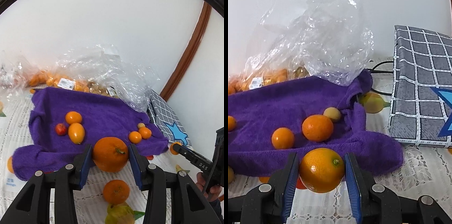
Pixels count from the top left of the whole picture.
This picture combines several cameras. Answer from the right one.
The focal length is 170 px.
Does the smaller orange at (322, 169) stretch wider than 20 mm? yes
